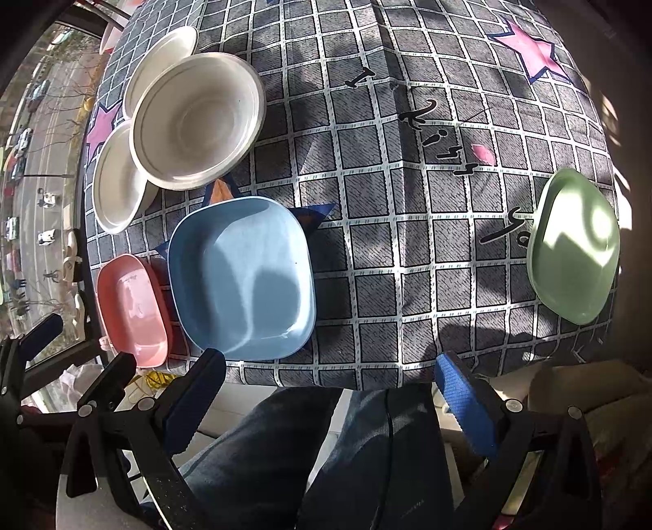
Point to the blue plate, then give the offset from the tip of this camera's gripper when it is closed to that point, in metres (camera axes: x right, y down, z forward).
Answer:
(242, 277), offset (-0.072, -0.037, 0.071)

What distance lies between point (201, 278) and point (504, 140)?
287 millimetres

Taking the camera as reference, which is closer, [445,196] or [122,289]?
[445,196]

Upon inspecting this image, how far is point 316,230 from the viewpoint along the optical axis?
0.188m

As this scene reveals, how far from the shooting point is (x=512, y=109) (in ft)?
0.450

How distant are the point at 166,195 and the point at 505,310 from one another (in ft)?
1.074

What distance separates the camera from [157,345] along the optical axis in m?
0.242

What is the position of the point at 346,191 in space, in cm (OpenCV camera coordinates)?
(1.4, -6.4, 17.8)

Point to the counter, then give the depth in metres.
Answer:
[366, 211], 0.179 metres

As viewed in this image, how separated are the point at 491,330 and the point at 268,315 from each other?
19.2 centimetres

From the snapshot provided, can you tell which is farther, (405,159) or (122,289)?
(122,289)

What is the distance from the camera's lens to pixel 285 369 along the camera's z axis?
0.222m

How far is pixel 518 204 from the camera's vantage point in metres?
0.158

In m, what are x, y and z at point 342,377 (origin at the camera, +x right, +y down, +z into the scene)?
(0.013, 0.088, 0.213)

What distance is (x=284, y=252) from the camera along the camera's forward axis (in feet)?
0.623

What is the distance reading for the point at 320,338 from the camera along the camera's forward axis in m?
0.208

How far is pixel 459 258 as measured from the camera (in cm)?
17.7

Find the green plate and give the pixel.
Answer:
(572,244)

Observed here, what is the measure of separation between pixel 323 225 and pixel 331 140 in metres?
0.066
